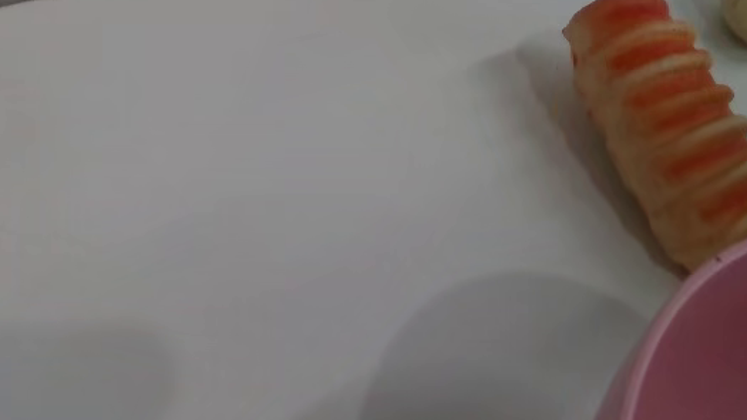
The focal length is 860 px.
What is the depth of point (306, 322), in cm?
27.6
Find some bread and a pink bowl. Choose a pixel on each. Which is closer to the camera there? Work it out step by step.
Bread: at (683, 155), depth ≈ 32.7 cm
Pink bowl: at (724, 316), depth ≈ 21.8 cm
Depths: 21.8 < 32.7
Answer: pink bowl
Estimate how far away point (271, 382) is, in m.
0.26
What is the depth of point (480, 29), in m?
0.39
